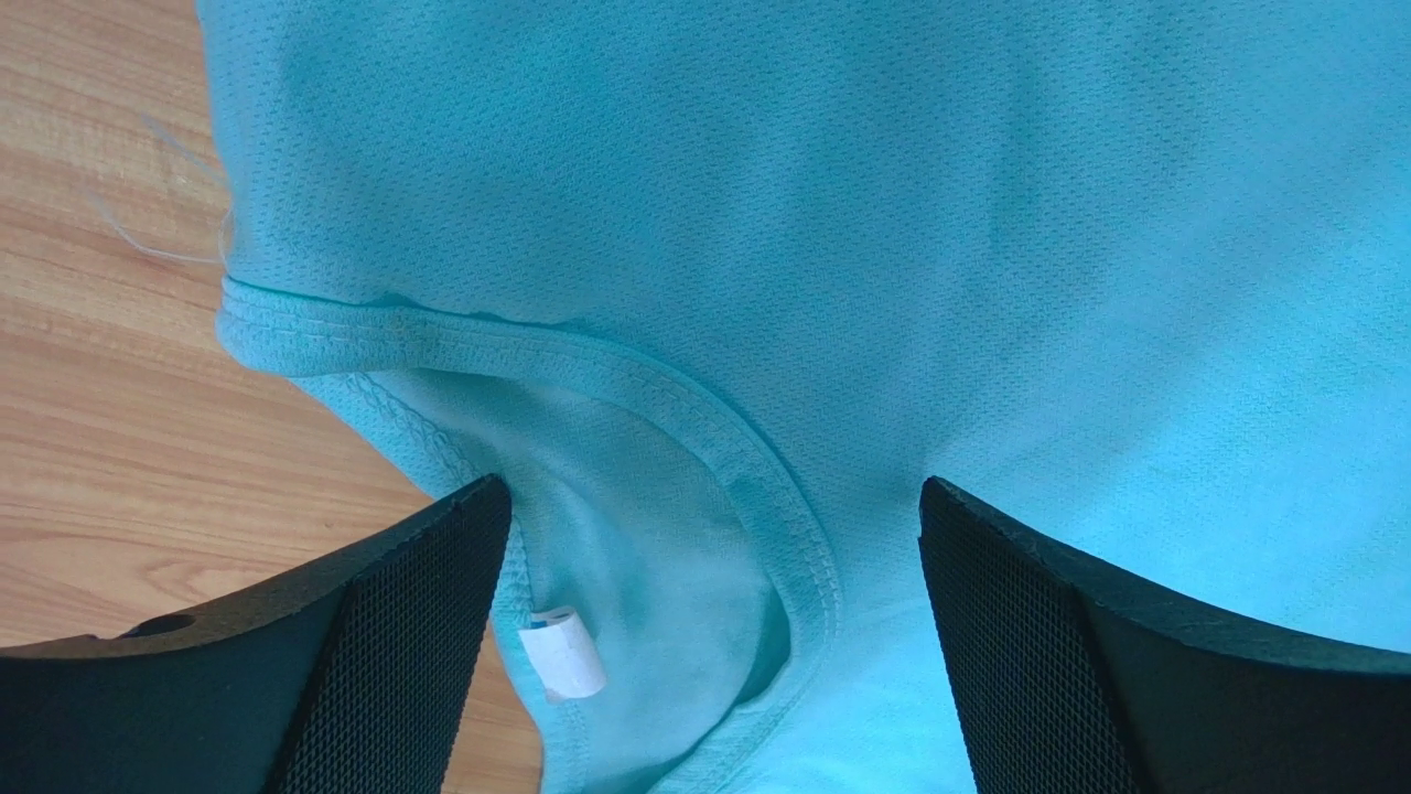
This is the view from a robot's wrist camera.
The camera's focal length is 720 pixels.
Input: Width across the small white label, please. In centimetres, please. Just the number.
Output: 1.7
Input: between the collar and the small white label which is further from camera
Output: small white label
